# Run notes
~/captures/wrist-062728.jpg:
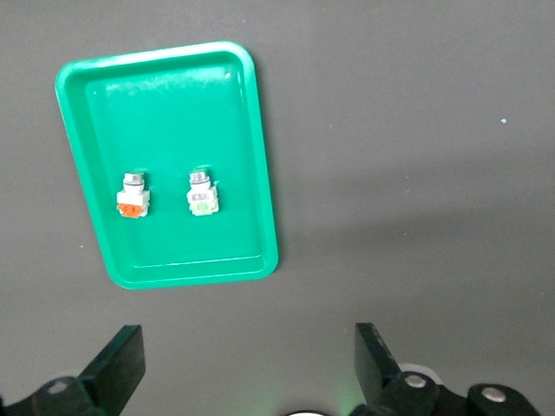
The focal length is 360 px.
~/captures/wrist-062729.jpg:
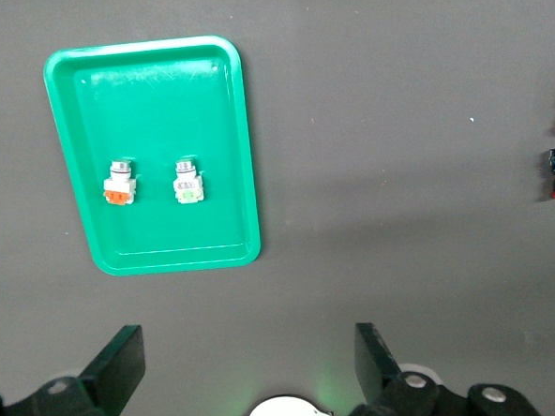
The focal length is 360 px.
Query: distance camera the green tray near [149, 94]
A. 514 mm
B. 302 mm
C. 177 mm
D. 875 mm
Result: A
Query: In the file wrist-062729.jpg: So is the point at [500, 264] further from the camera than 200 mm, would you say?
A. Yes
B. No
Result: A
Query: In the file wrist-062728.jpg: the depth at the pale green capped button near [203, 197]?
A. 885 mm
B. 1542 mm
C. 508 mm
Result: C
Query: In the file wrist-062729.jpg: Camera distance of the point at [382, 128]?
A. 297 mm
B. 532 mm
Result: B
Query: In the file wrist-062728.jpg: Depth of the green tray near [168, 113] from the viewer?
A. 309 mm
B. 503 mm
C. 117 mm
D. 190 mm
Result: B
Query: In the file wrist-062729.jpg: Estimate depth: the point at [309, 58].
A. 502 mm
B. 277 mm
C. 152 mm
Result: A
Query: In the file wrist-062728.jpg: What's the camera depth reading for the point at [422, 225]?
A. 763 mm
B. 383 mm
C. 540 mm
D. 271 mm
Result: C
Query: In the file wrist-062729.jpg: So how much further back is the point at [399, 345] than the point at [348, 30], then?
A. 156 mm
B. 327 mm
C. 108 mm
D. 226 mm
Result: A
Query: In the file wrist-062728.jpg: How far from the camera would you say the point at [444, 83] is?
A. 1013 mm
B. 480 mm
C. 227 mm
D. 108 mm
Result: B
